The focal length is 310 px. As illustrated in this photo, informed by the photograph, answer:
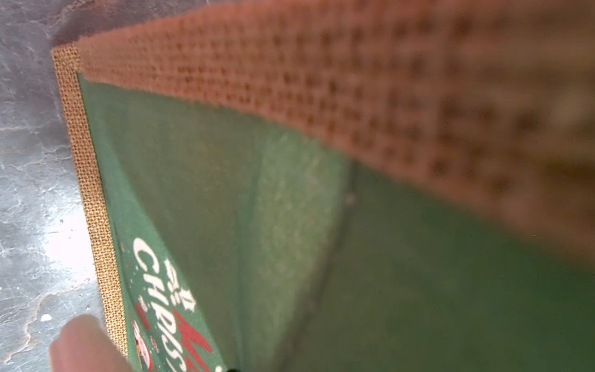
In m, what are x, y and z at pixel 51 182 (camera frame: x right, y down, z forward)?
(-0.160, -0.002, 0.185)

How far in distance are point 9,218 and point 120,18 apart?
0.14 meters

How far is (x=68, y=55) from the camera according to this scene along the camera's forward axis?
0.17m

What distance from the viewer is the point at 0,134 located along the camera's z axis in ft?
0.54

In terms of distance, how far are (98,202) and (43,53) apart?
0.282 ft

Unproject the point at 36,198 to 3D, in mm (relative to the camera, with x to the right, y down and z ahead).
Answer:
(-169, 7, 182)

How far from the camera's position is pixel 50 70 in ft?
0.56

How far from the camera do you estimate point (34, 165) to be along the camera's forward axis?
17.7cm

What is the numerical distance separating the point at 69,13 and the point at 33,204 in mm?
112

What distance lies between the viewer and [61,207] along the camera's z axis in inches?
7.58

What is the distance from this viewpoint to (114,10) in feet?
0.59

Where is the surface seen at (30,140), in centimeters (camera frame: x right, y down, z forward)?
(-16.2, -2.6, 17.2)

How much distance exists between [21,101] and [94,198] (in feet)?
0.21

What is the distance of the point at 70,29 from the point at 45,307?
18.1cm

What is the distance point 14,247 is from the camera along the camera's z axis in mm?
183

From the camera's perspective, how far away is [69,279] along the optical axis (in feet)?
0.69

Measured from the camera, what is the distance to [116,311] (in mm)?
199
